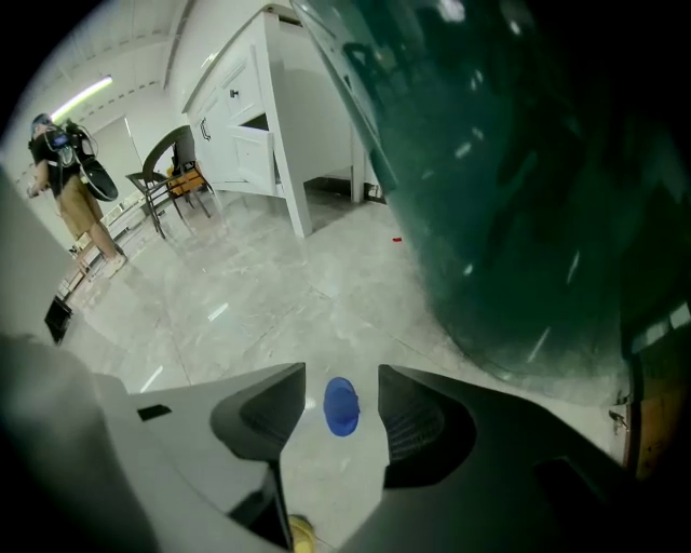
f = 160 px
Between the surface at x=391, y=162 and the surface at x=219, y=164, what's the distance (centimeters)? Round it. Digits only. 99
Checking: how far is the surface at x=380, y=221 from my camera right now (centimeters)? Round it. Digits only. 67
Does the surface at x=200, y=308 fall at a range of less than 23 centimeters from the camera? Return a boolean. false
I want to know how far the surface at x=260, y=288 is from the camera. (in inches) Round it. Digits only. 18
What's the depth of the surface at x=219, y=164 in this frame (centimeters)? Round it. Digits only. 62
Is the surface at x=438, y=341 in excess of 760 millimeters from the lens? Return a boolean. false
